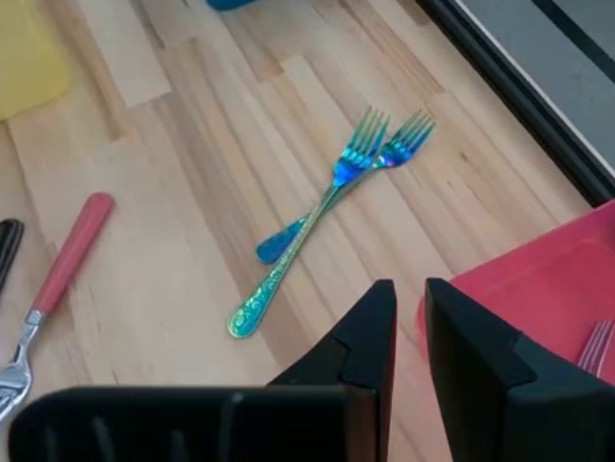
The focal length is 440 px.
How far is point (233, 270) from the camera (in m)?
0.329
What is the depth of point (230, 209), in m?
0.349
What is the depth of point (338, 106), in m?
0.392
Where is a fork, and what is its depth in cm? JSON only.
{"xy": [358, 156], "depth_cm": 36.7}
